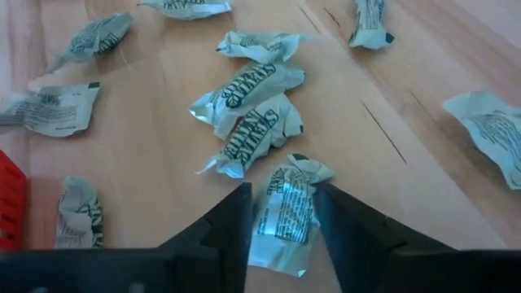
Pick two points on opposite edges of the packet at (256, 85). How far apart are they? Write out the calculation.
Actual span ≈ 4.9 cm
Opposite edges: (206, 122), (288, 63)
Apparent span = sqrt((288 - 206)^2 + (122 - 63)^2) = 101 px
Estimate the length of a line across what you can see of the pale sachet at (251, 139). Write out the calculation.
Actual span ≈ 4.4 cm
Opposite edges: (216, 167), (294, 107)
Apparent span = sqrt((294 - 216)^2 + (167 - 107)^2) = 98 px
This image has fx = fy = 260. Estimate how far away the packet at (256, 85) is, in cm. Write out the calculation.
Distance = focal length * actual span / apparent span = 260 * 4.9 / 101 = 12.6 cm
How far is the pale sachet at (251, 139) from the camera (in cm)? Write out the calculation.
Distance = focal length * actual span / apparent span = 260 * 4.4 / 98 = 11.7 cm
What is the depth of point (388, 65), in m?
0.14
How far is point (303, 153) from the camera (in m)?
0.12
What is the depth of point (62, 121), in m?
0.14
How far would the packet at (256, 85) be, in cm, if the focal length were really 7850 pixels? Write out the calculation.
Distance = focal length * actual span / apparent span = 7850 * 4.9 / 101 = 380.8 cm
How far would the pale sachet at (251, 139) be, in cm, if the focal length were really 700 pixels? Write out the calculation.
Distance = focal length * actual span / apparent span = 700 * 4.4 / 98 = 31.4 cm
